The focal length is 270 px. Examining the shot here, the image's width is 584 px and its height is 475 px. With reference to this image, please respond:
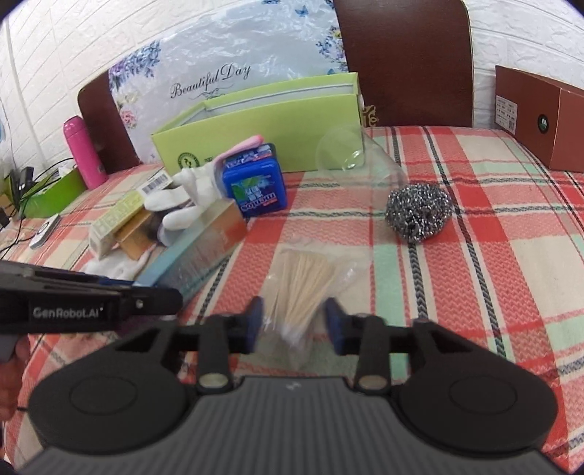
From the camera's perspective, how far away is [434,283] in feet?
0.556

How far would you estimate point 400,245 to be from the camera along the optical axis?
0.204 metres

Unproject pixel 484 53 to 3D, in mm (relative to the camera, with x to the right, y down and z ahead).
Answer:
(318, -308, 285)

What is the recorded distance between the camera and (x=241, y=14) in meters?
0.319

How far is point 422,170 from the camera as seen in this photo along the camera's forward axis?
0.275 meters

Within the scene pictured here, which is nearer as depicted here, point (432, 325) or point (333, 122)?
point (432, 325)

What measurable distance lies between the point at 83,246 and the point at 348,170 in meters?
0.389

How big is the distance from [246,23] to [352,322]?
452mm

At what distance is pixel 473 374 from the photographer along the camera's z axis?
5.1 cm

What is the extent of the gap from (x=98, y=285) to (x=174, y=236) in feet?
0.515

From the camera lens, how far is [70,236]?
352mm

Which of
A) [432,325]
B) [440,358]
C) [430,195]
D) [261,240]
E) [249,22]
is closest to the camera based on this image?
[440,358]

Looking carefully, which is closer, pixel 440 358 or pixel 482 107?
pixel 440 358

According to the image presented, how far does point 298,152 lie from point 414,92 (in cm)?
23.4

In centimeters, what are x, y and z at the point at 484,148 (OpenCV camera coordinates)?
(25.3, -11.9, 28.1)

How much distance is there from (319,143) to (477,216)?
0.182m

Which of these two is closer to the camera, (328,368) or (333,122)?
(328,368)

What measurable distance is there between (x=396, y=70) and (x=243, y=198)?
0.314 m

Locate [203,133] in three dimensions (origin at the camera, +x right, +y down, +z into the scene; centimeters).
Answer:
(-11.2, -13.0, 30.6)

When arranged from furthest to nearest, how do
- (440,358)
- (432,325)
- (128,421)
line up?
(432,325), (440,358), (128,421)

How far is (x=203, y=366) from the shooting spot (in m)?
0.062

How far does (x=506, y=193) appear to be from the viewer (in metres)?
0.216

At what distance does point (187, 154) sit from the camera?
0.333m
